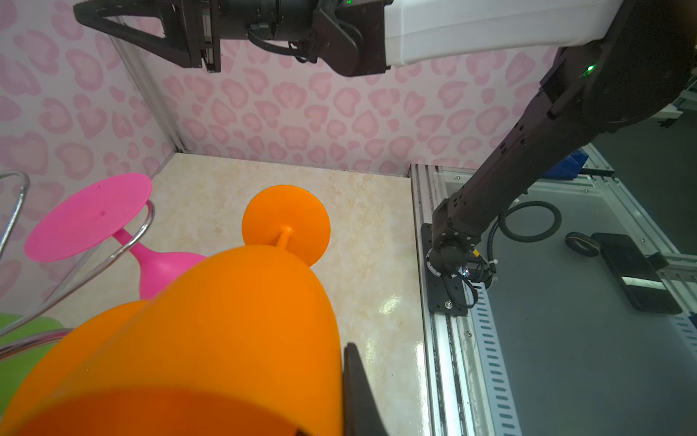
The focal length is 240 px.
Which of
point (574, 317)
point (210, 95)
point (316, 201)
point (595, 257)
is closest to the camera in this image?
point (316, 201)

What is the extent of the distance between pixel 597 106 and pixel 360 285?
40.3 centimetres

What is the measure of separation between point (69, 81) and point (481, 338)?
0.925 meters

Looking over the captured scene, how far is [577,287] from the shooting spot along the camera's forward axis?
1.641 feet

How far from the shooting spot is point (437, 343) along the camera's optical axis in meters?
0.437

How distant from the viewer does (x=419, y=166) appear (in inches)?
28.40

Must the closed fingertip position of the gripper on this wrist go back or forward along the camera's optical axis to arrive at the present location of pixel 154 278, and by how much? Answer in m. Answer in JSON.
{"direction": "forward", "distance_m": 0.113}

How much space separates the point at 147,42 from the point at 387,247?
0.483 m

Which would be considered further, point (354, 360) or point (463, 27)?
point (463, 27)

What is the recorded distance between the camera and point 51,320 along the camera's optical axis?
0.855ft

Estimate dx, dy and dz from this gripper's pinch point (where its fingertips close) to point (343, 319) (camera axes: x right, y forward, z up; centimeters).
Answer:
(0.9, 36.2, -12.7)

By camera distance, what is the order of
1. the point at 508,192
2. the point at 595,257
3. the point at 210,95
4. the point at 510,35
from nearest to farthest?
the point at 510,35 → the point at 508,192 → the point at 595,257 → the point at 210,95

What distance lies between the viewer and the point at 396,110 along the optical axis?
0.628 metres

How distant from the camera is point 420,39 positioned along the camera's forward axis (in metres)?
0.218

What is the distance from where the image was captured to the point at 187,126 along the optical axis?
2.429ft

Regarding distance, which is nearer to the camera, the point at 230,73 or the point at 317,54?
the point at 317,54

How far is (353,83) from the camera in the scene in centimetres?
59.4

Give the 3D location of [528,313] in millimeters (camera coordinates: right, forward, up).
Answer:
(365, 467, -171)

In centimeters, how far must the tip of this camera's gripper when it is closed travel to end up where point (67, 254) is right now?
17.2

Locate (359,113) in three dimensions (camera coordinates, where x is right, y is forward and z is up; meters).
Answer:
(0.055, 0.645, 0.260)

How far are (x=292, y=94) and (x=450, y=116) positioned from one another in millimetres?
410

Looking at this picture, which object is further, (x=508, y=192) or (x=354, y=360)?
(x=508, y=192)

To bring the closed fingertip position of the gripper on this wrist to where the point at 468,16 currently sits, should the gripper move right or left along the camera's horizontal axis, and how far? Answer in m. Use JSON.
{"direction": "right", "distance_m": 0.106}

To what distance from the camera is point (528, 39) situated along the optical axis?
0.195m

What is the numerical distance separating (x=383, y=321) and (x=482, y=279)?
0.227 m

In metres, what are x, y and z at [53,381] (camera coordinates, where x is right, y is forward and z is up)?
(-0.132, 0.112, -0.070)

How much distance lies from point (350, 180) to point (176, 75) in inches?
20.49
